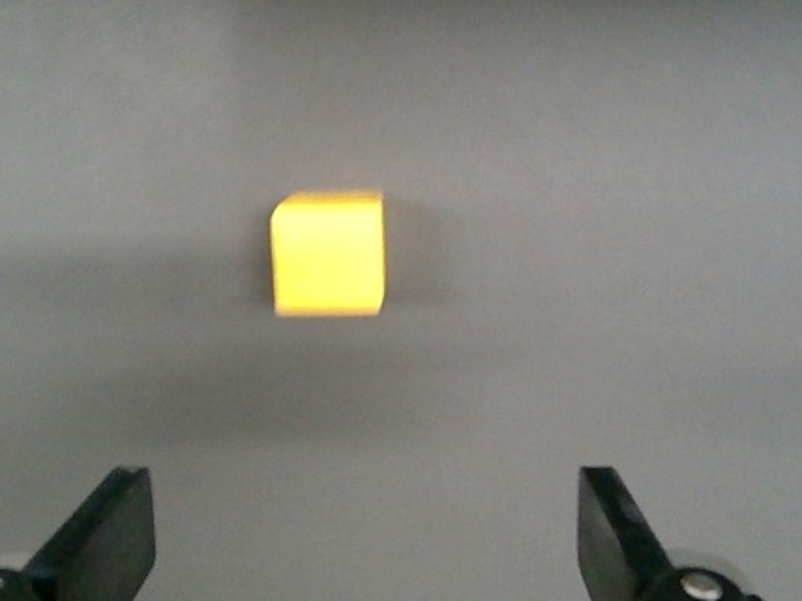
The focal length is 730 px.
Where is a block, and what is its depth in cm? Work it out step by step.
Location: (328, 234)
Edge pixels: (272, 253), (383, 253)
Span in the image = 383 - 272 = 111 px
Real span ≈ 5.1 cm
Distance = focal length * real span / span in the image = 730 * 5.1 / 111 = 33.5 cm
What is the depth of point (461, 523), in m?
0.416
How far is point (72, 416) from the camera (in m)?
0.404
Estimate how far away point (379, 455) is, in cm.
40.9
